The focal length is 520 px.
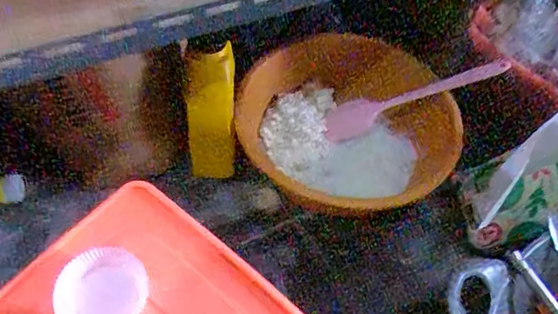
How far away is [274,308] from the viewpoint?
0.432 m

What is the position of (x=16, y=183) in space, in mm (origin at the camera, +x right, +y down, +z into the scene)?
(-327, 34, 644)

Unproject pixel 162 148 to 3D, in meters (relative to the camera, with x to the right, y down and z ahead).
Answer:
(-0.151, -0.012, 0.673)

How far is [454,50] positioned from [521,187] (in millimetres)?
206

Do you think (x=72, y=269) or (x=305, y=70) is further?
(x=305, y=70)

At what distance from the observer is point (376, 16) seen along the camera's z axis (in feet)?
2.113

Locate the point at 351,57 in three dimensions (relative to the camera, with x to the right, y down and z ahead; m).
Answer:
(0.097, -0.133, 0.693)

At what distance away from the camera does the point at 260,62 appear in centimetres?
67.8

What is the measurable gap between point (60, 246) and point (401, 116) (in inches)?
17.94

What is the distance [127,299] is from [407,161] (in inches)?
16.54

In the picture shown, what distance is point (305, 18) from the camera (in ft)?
2.010

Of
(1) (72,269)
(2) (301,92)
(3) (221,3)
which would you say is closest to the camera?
(1) (72,269)

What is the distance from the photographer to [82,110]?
0.568 m

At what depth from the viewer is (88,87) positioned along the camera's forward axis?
0.537m

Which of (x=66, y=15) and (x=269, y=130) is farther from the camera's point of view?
(x=269, y=130)

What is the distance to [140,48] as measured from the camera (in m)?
0.513

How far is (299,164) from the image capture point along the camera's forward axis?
71.5cm

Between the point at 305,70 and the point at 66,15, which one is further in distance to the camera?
the point at 305,70

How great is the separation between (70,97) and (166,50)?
11.3cm

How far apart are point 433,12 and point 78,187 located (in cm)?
51.1

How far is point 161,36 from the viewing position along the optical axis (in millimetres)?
512

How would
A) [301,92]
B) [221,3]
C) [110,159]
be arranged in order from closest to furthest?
1. [221,3]
2. [110,159]
3. [301,92]

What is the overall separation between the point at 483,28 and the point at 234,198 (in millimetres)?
399
